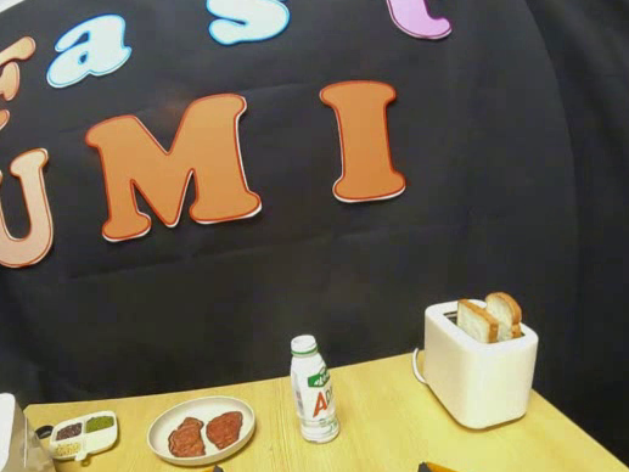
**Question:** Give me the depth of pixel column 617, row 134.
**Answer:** around 691mm

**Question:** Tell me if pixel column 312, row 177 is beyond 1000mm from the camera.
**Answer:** no

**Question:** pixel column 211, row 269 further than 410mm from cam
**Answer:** yes

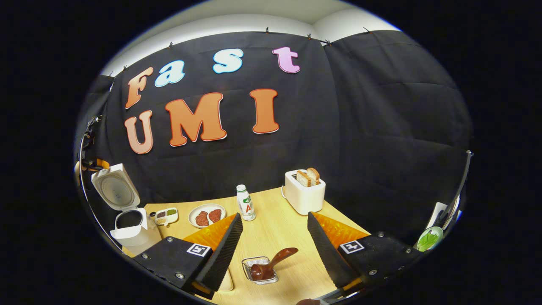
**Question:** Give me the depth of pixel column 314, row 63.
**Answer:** around 770mm

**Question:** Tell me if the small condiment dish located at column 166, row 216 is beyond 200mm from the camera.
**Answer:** yes

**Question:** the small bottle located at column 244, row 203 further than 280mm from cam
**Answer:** yes

